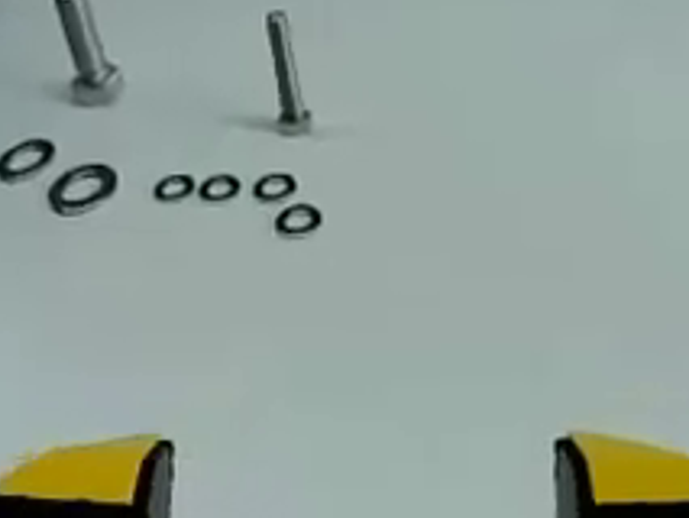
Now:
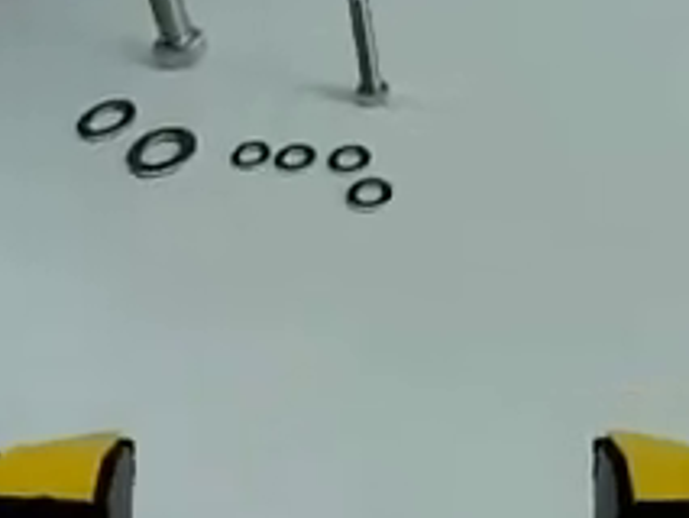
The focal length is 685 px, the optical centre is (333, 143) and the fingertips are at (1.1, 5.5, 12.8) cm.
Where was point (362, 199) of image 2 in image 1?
[290, 226]
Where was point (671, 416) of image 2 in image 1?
[628, 417]
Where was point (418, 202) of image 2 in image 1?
[349, 227]
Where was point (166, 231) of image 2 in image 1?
[88, 270]
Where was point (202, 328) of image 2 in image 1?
[133, 366]
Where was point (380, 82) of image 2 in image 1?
[302, 111]
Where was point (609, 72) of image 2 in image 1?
[534, 90]
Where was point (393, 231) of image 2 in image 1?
[323, 258]
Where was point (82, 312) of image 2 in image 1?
[8, 356]
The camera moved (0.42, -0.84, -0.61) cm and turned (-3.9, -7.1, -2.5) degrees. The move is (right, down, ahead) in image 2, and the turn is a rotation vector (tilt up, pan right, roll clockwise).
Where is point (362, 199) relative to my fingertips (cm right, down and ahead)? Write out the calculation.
Match in image 1: (290, 226)
Lens distortion: small
Corrected for the turn = (290, 226) rotated by (3.9, 7.1, 2.5) degrees = (372, 179)
Disparity in y = 179 − 199 = -20 px
Pixels from centre = 179 − 143 = 36 px
Depth = (focal length × move down − pixels from centre × move ahead) / disparity = (685 × (-0.84) − 36 × (-0.61)) / (-20) = (-575.4 − (-21.96)) / (-20) = -553.44 / (-20) = 27.7 cm
Right of the camera = (x − centre x) × depth / focal length = (362 − 333) × 27.7 / 685 = 1.2 cm
Down from the camera = (y − centre y) × depth / focal length = (199 − 143) × 27.7 / 685 = 2.3 cm
From the fingertips = (right, down, depth) − fingertips = (1.2, 2.3, 27.7) − (1.1, 5.5, 12.8) = (0.1, -3.2, 14.9) cm
Is that point where the fingertips would close? no
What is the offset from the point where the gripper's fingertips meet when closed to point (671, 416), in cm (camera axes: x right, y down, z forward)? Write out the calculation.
Match in image 1: (628, 417)
Lens distortion: too large to triangulate
Estimated depth ≈ 18.4 cm
Right of the camera ≈ 10.6 cm
Down from the camera ≈ 8.5 cm
From the fingertips = (right, down, depth) − fingertips = (10.6, 8.5, 18.4) − (1.1, 5.5, 12.8) = (9.5, 3.0, 5.6) cm
Is that point where the fingertips would close? no
